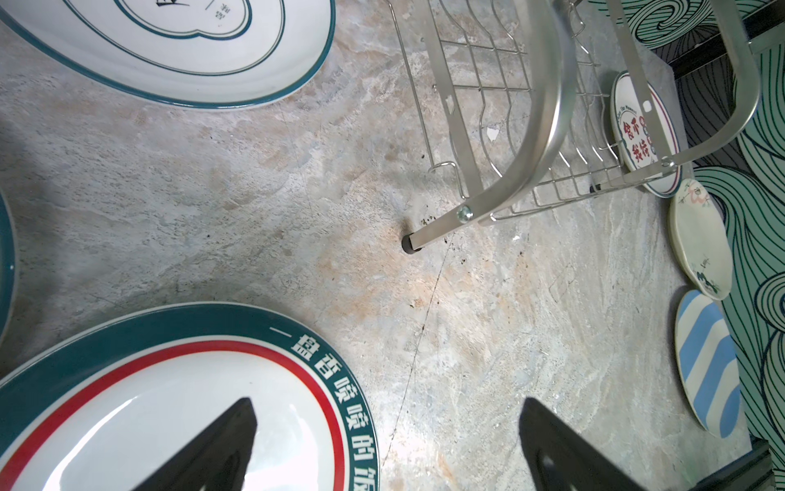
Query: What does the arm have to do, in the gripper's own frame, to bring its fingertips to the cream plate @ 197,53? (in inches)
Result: 4.9in to the left / 4.6in up / 6.3in forward.
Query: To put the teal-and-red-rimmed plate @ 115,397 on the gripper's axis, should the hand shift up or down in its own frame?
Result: Down.
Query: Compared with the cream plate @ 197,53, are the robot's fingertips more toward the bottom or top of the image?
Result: Bottom.
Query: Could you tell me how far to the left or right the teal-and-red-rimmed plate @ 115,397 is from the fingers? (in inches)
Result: 5.5in to the left.
